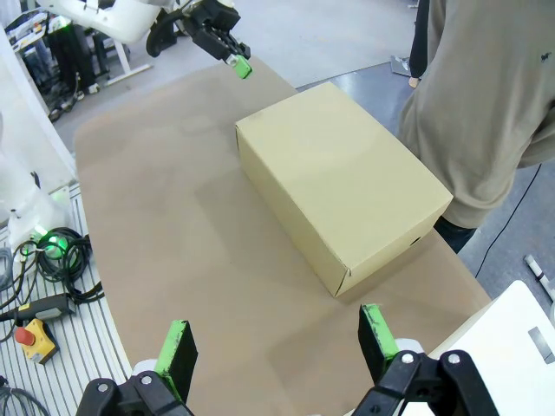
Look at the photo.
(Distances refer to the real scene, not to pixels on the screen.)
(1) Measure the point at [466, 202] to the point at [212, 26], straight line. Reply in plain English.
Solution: distance from the point at [466, 202] to the point at [212, 26] is roughly 0.529 m
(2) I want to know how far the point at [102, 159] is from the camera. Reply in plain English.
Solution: The depth of the point at [102, 159] is 0.749 m.
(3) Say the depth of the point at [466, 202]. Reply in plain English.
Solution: The picture puts the point at [466, 202] at a depth of 0.513 m.
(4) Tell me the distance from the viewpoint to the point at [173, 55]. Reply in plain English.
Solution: The point at [173, 55] has a depth from the camera of 2.305 m.
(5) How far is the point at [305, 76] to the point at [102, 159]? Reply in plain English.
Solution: The straight-line distance between the point at [305, 76] and the point at [102, 159] is 1.672 m.
